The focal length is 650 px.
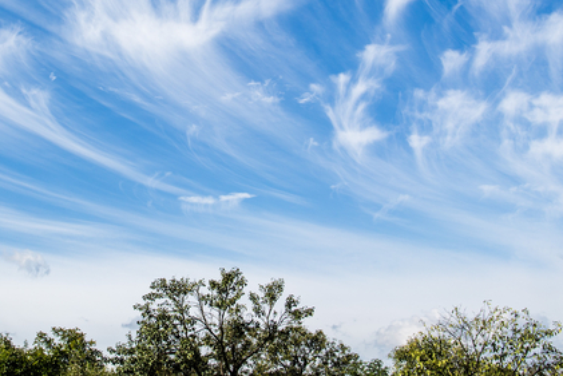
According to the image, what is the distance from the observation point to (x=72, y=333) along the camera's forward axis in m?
31.6

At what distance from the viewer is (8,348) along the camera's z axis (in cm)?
3168

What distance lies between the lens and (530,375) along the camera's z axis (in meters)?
22.9

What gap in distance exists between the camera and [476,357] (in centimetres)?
2151

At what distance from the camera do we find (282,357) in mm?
21473

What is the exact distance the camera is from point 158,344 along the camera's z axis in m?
20.0

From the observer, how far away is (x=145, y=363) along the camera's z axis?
2011cm

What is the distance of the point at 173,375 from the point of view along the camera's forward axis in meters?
20.4
